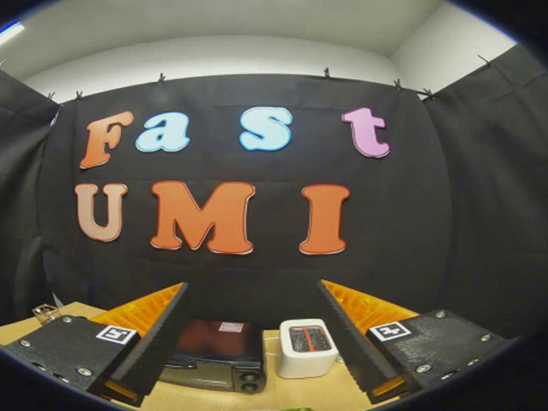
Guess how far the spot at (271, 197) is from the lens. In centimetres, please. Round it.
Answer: 78 centimetres.
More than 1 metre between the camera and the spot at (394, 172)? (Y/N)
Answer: N.
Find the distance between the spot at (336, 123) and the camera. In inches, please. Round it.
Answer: 32 inches.
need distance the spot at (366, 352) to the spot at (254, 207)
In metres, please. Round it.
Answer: 0.71 metres.
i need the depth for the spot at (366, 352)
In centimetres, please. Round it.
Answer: 7 centimetres.
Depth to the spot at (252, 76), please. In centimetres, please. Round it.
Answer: 83 centimetres.
